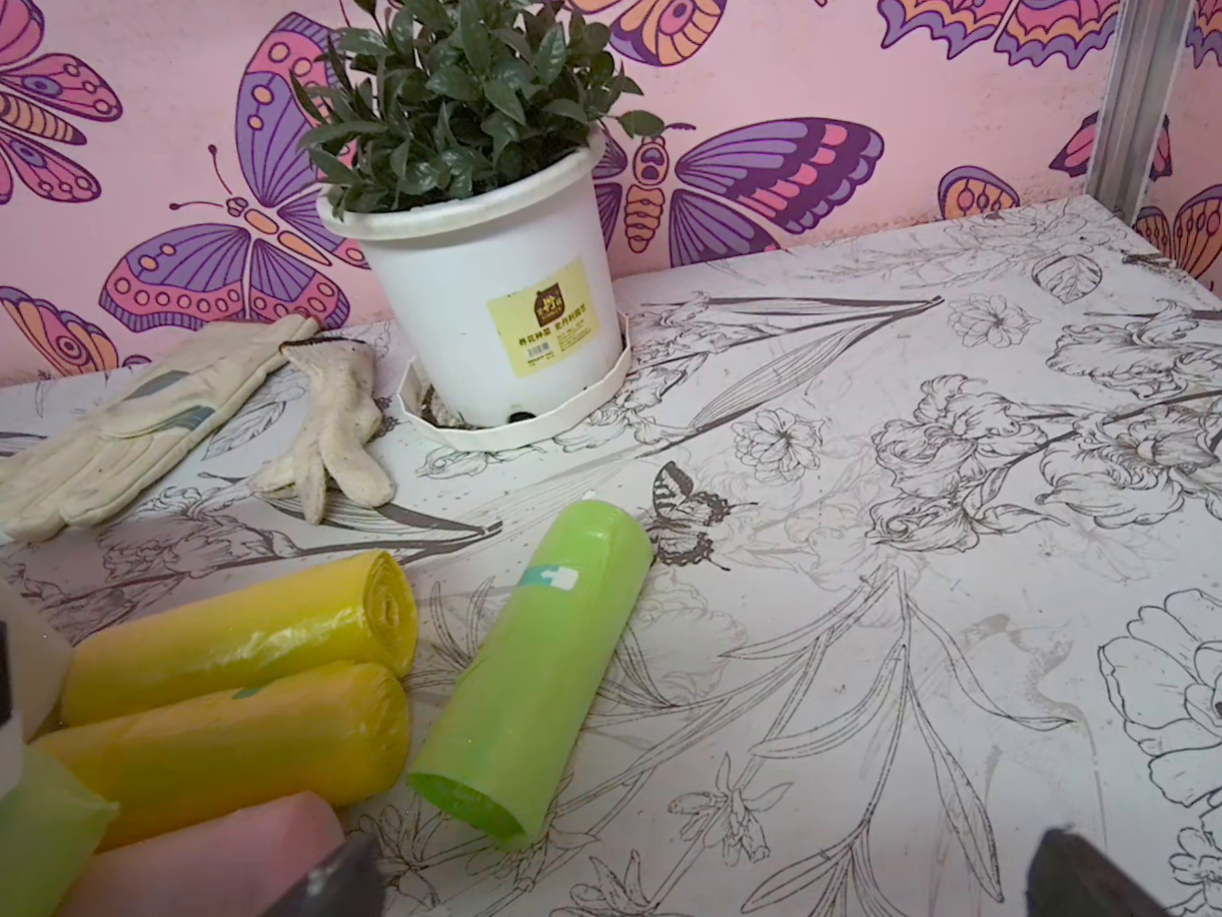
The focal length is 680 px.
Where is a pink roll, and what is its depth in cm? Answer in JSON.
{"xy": [159, 899], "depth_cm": 21.4}
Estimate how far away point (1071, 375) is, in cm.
40.2
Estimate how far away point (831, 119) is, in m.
0.553
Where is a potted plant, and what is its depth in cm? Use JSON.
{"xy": [459, 111], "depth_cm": 33.4}
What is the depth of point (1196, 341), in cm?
40.7
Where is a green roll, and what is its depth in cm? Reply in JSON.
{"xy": [486, 774], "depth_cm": 23.1}
